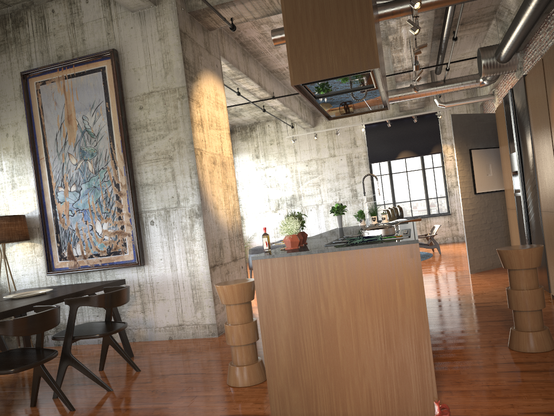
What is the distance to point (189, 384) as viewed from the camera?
4.77 metres

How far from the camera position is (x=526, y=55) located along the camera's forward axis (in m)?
9.68

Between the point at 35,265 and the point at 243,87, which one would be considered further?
the point at 243,87

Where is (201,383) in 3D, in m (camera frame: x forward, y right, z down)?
(4.77, -0.75, 1.59)

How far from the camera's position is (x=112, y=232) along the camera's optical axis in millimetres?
6985

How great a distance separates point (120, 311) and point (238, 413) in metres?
3.77

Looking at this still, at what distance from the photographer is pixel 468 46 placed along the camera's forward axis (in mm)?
12153

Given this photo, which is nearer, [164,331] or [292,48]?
[292,48]

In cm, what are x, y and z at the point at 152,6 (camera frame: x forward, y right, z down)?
(669, -174, -302)

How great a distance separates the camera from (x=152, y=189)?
684cm

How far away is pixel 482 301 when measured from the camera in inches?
268

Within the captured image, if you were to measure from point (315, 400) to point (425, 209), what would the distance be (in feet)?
46.0

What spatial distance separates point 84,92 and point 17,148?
1.49 metres

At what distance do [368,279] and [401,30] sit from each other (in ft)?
22.2

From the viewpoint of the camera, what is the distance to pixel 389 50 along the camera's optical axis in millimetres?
11708

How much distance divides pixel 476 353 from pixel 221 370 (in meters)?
2.58

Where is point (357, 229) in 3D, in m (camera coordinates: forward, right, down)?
(6.30, 1.06, 0.08)

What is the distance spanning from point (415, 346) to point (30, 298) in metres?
4.10

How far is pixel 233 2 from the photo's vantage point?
6846mm

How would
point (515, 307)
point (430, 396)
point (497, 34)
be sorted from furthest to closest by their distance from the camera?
point (497, 34)
point (515, 307)
point (430, 396)

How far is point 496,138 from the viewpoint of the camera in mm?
9809

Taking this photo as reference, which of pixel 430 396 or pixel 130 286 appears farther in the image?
pixel 130 286

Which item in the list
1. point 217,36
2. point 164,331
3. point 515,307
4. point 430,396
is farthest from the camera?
point 217,36
